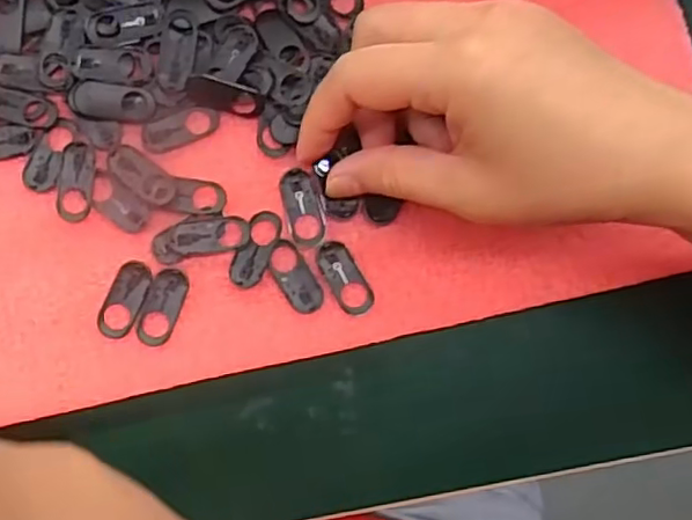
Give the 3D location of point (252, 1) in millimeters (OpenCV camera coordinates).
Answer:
(-40, -105, 286)

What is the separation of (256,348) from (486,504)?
0.235 m

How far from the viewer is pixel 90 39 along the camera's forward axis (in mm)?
269

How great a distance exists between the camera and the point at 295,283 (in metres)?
0.283

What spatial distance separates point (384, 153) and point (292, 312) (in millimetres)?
72

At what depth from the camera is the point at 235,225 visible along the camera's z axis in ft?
0.913

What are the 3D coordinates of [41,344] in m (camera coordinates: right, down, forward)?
(-0.121, 0.033, 0.264)

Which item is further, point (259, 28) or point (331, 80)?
point (259, 28)

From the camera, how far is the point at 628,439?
1.003 ft

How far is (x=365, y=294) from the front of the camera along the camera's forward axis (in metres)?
0.286

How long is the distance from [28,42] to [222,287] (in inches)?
4.92

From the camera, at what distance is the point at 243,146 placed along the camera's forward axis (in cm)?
28.4

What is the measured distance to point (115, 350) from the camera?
269 mm

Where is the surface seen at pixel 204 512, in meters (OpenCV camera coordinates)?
(-0.057, 0.099, 0.270)

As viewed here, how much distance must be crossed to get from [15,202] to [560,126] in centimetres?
20.1

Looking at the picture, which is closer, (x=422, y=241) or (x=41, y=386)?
(x=41, y=386)

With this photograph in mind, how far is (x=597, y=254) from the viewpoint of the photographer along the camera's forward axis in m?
0.306

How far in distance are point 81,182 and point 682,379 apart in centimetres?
25.3

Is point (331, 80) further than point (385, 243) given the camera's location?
No

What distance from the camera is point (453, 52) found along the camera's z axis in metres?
0.228
